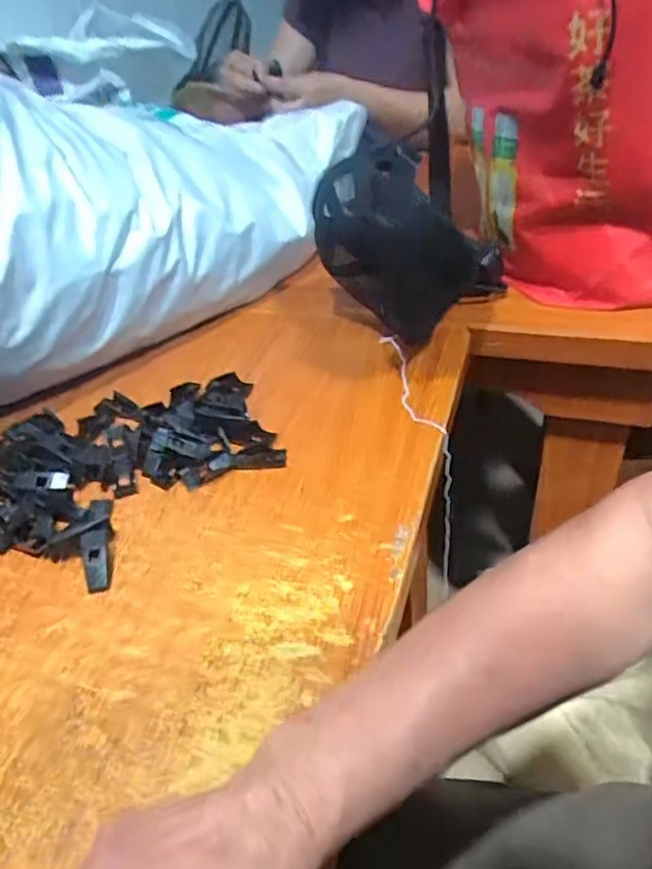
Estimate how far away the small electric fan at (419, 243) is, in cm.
54.2
